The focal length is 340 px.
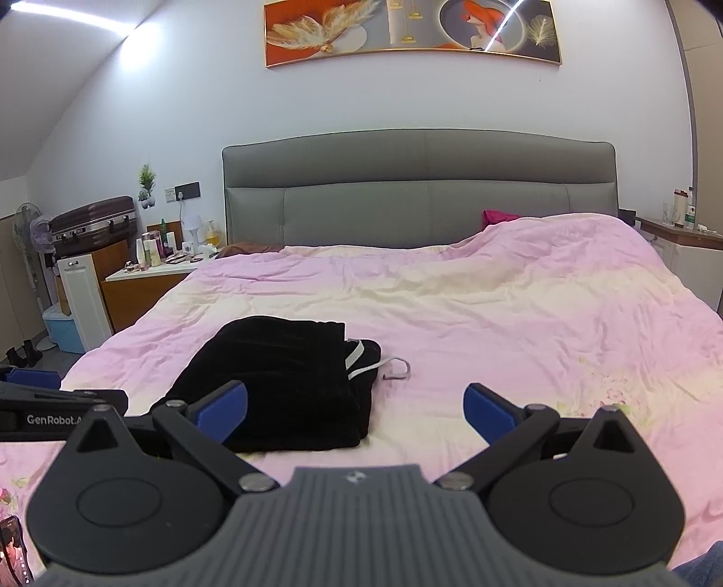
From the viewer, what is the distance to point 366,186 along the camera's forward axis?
4.384ft

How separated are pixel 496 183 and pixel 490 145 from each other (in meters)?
0.166

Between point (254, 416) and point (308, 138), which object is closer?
point (254, 416)

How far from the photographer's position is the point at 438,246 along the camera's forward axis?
3.793 feet

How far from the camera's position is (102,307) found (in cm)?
148.4

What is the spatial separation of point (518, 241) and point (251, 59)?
150.6 cm

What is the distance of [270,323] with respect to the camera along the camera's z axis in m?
0.605

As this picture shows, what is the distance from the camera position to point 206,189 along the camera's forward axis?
5.189 feet

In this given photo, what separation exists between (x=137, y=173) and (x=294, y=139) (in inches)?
41.43

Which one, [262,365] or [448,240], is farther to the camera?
[448,240]

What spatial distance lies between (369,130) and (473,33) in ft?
2.340

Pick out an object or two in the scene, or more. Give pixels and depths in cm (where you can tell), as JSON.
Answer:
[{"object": "shelf", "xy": [678, 235]}, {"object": "pants", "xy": [289, 388], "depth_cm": 47.2}, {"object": "drawstring", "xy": [367, 370], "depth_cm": 53.6}]

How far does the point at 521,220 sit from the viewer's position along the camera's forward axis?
0.967 m

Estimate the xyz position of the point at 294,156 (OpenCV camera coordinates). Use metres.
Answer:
(-0.284, -0.649, 1.370)

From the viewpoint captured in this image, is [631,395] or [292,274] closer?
[631,395]

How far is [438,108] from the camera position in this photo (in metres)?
1.290

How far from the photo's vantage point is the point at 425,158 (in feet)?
4.182

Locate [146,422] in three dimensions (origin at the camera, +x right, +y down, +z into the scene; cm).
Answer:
(-6.0, 3.3, 7.8)
